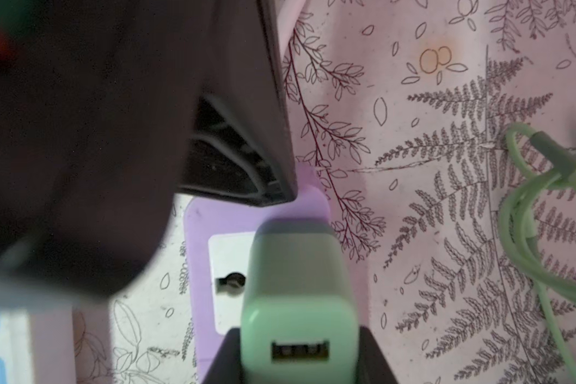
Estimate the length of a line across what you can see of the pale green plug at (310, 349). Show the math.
Real span: about 2.5 cm
Edges: (240, 349), (357, 349)
Span in pixels = 357 - 240 = 117 px
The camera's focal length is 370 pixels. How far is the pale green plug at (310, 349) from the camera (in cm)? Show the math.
Depth = focal length * real span / span in pixels = 370 * 2.5 / 117 = 7.9 cm
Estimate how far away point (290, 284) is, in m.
0.082
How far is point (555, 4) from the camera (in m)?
0.148
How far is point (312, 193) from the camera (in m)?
0.120
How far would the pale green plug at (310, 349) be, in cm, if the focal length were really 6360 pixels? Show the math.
Depth = focal length * real span / span in pixels = 6360 * 2.5 / 117 = 135.9 cm
